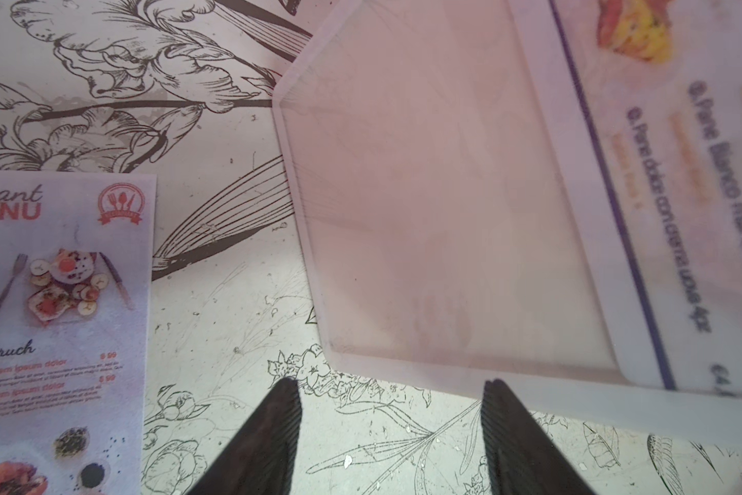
TCP lateral offset to the pale Special Menu located at (32, 244): Left 176 mm
remaining stroke from the gripper tips to the pale Special Menu located at (32, 244): 79 mm
